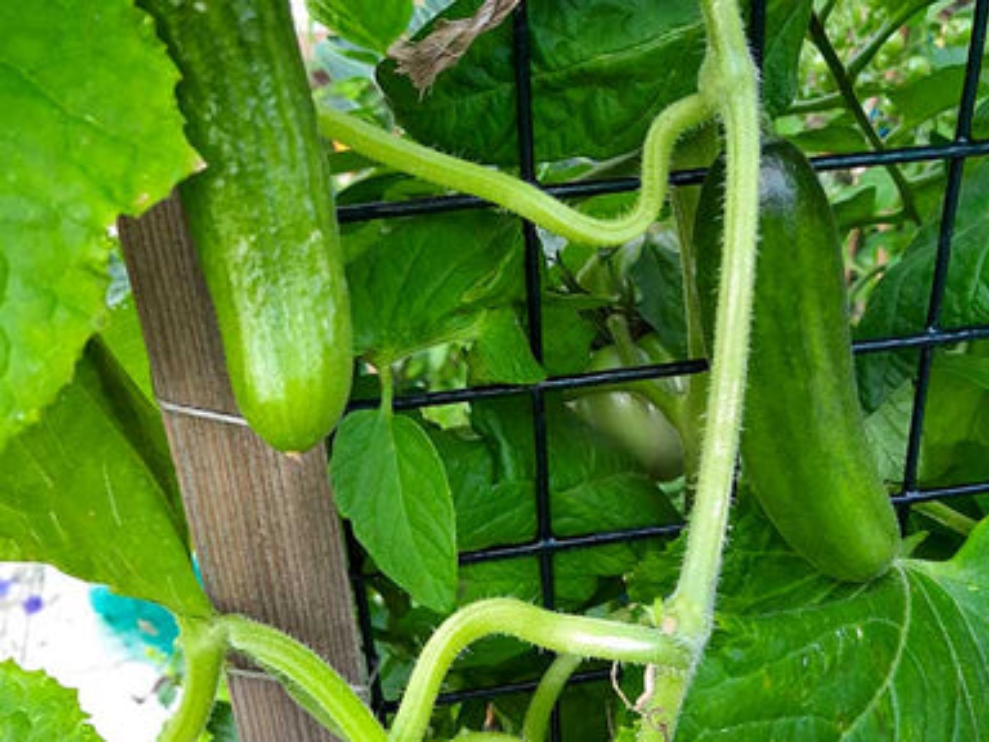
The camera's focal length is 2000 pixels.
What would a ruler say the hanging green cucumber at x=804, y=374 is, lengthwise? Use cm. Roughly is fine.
About 15 cm
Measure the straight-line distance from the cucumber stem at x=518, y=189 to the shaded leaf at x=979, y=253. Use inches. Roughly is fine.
About 8 in
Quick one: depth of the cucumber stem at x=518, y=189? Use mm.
About 653 mm
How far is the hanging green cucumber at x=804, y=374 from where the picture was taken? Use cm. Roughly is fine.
About 68 cm
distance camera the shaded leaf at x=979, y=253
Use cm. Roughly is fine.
About 78 cm
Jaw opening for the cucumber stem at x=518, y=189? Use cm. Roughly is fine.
About 1 cm
